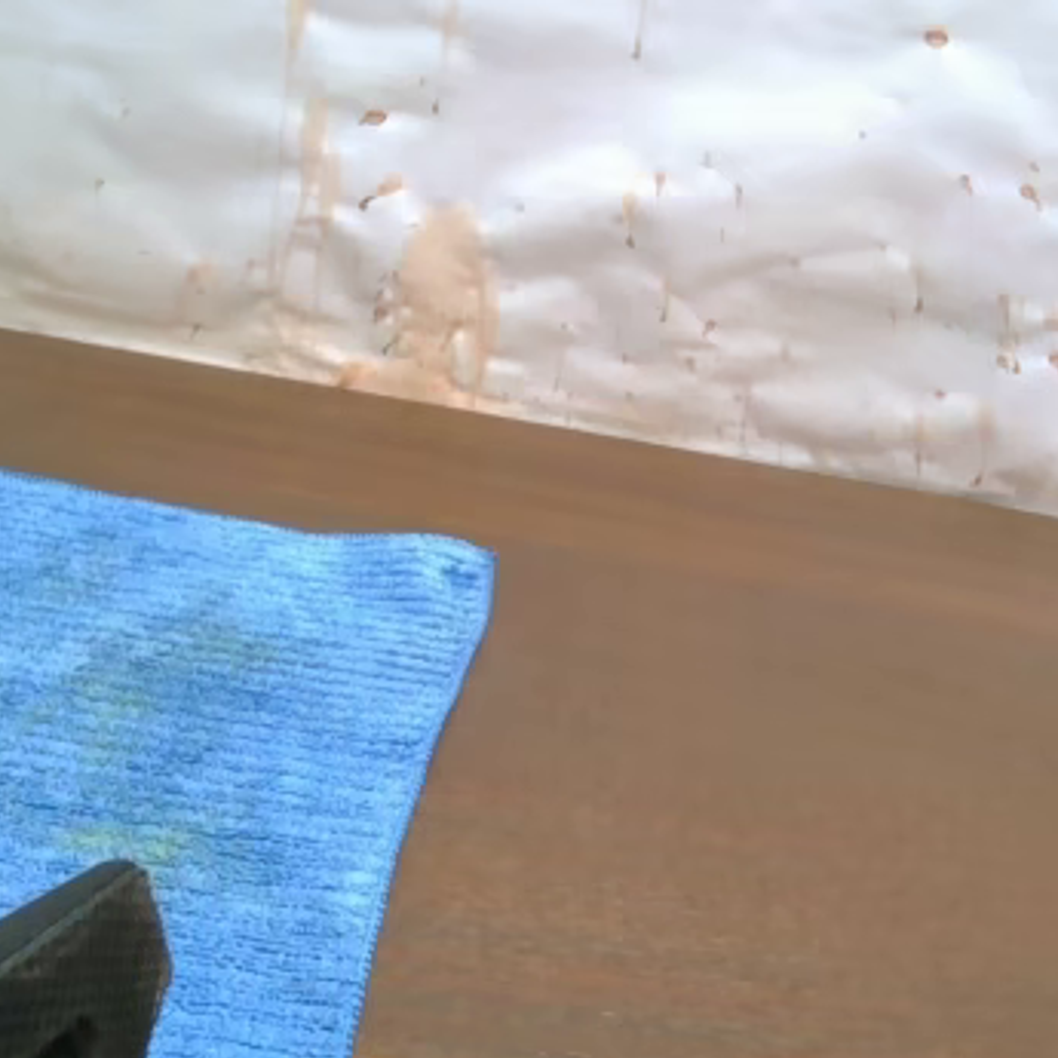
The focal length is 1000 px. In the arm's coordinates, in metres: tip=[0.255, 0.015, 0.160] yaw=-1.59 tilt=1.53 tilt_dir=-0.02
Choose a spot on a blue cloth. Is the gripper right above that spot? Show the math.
Blue cloth: pixel (4, 676)
Spot straight below the gripper: below the picture
Offset right in the picture ≈ -0.198 m
Offset up in the picture ≈ 0.202 m
Picture right, in the arm's axes = (cos(yaw), sin(yaw)) = (cos(-1.59), sin(-1.59)) = (-0.019, -1.000)
Picture up, in the arm's axes = (-sin(yaw), cos(yaw)) = (1.000, -0.019)
Move = offset right × picture right + offset up × picture up = -0.198 × (-0.019, -1.000) + 0.202 × (1.000, -0.019) = (0.206, 0.194) m
Goal = tip + move = (0.255, 0.015) + (0.206, 0.194) = (0.461, 0.209) m
Distance to move = √(0.206² + 0.194²) = 0.283 m
Lined up (within 0.02 m)? 0.283 ≥ 0.02, so no
